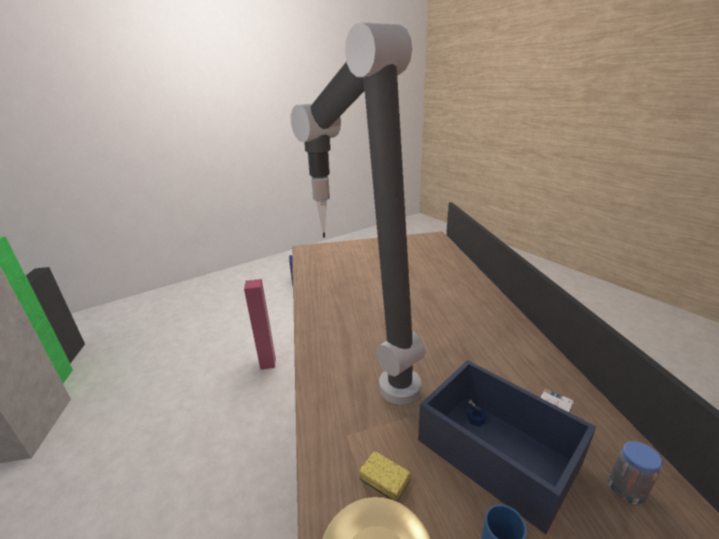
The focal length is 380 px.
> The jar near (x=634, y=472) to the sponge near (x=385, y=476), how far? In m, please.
~0.480 m
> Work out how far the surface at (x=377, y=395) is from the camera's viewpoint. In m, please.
~1.035 m
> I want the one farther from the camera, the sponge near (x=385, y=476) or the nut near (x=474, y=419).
the nut
